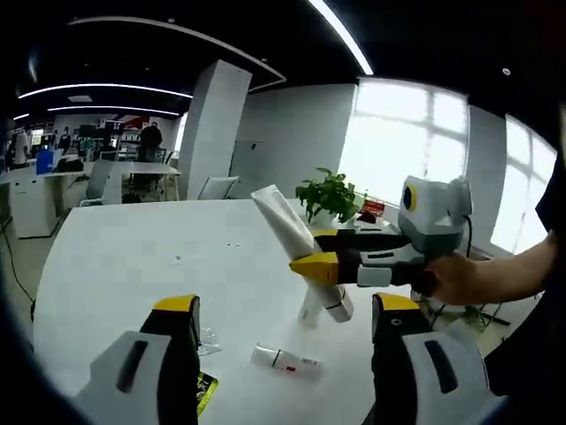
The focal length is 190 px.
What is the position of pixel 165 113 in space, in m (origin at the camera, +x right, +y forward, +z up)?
(-3.972, 4.520, 3.198)

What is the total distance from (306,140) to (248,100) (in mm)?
1941

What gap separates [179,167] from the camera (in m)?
2.681

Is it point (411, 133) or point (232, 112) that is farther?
point (232, 112)

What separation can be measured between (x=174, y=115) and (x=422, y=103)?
660.1 cm

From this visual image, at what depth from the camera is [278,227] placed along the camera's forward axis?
184mm

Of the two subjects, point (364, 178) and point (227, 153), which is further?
point (227, 153)

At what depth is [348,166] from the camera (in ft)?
8.253

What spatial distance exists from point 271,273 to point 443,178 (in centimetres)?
240.1

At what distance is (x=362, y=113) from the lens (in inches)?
90.68

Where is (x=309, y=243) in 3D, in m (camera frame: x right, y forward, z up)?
(0.022, 0.189, -0.032)

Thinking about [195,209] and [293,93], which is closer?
[195,209]

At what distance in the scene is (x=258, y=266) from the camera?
0.556 metres

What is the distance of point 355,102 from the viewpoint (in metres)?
2.324

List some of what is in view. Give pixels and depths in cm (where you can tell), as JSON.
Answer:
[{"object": "potted plant", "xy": [330, 197], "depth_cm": 101.3}, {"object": "small white tube", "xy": [285, 358], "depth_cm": 24.0}, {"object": "dark sachet", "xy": [205, 390]}, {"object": "worktop", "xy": [132, 257], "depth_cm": 39.1}]

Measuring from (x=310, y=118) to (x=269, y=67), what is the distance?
3.930ft

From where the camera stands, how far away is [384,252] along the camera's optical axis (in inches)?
6.31

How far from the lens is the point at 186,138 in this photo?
252.8 cm
